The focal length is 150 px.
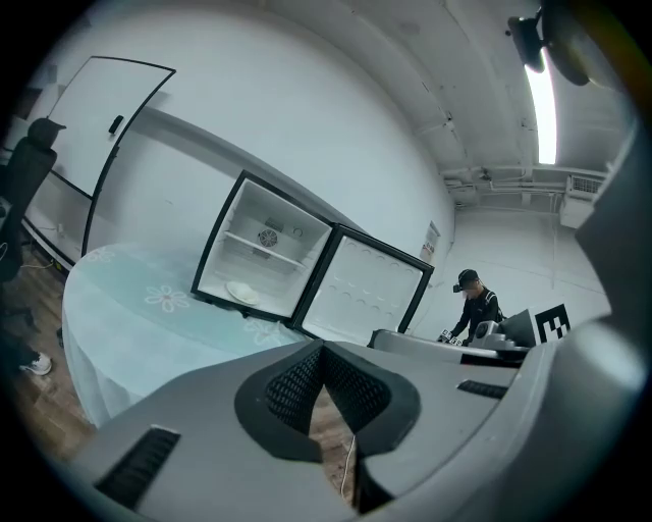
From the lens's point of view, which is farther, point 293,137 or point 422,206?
point 422,206

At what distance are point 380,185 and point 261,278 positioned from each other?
1.29 meters

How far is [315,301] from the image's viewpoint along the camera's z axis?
570 mm

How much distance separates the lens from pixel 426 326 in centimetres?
201.1

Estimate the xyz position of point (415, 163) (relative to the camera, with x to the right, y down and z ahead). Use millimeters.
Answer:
(1053, -1157, 1501)

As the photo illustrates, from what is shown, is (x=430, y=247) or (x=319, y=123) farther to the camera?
(x=430, y=247)

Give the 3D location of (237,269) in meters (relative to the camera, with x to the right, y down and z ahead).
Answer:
(-0.417, 0.041, 0.667)

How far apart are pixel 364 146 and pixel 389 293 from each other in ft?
4.23

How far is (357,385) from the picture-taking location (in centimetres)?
6.2

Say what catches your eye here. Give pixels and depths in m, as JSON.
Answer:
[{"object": "open fridge", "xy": [290, 244], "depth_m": 0.761}]

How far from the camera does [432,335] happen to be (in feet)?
6.16

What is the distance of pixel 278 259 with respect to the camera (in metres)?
0.75

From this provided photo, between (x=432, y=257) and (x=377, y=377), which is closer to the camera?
(x=377, y=377)

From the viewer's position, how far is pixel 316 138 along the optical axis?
3.146 ft

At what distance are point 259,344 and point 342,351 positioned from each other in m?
0.46

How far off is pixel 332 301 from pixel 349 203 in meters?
0.90

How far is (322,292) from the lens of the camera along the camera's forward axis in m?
0.57

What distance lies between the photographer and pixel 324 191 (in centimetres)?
107.6
